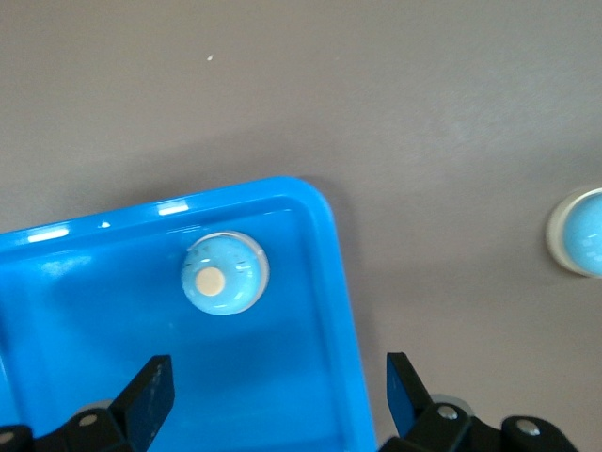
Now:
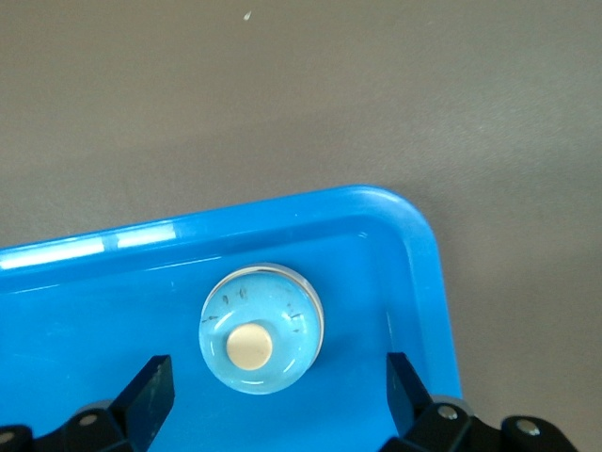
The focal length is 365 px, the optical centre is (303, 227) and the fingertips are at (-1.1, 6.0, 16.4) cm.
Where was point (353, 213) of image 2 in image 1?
[278, 195]
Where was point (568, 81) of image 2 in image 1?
[436, 99]
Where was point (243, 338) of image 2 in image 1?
[205, 276]
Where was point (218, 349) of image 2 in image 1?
[191, 283]
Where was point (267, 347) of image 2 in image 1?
[221, 282]
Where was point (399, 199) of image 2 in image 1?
[308, 186]
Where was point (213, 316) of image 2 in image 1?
[188, 264]
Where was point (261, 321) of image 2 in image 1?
[217, 266]
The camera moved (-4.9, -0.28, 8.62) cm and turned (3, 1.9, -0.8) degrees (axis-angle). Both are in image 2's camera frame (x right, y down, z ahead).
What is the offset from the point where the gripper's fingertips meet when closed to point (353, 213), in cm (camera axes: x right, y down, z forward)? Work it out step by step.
Same point in image 1: (278, 195)
Lens distortion: small
Corrected for the turn = (278, 195) rotated by (-3, -1.9, 0.8) degrees = (266, 214)
Shift in x = 266 - 353 = -87 px
Pixels from centre = 266 - 303 = -37 px
Depth = (focal length × move right - pixels from centre × move ahead) / shift = (365 × (-4.9) - (-37) × 8.62) / (-87) = (-1788.5 - (-318.94)) / (-87) = -1469.56 / (-87) = 16.9 cm
Right of the camera = (x - centre x) × depth / focal length = (353 - 303) × 16.9 / 365 = 2.3 cm
Down from the camera = (y - centre y) × depth / focal length = (213 - 227) × 16.9 / 365 = -0.6 cm
From the fingertips = (right, down, depth) - fingertips = (2.3, -0.6, 16.9) - (-1.1, 6.0, 16.4) = (3.4, -6.6, 0.5) cm
Between the fingers? no
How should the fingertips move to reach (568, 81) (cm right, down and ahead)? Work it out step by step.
Same point in image 1: (436, 99)
Lens distortion: small
Corrected for the turn = (436, 99) rotated by (-3, -1.9, 0.8) degrees = (422, 123)
Shift in x = 422 - 568 = -146 px
Pixels from centre = 422 - 303 = 119 px
Depth = (focal length × move right - pixels from centre × move ahead) / shift = (365 × (-4.9) - 119 × 8.62) / (-146) = (-1788.5 - 1025.78) / (-146) = -2814.28 / (-146) = 19.3 cm
Right of the camera ≈ 14.2 cm
Down from the camera ≈ -7.8 cm
From the fingertips = (right, down, depth) - fingertips = (14.2, -7.8, 19.3) - (-1.1, 6.0, 16.4) = (15.3, -13.8, 2.9) cm
Between the fingers? no
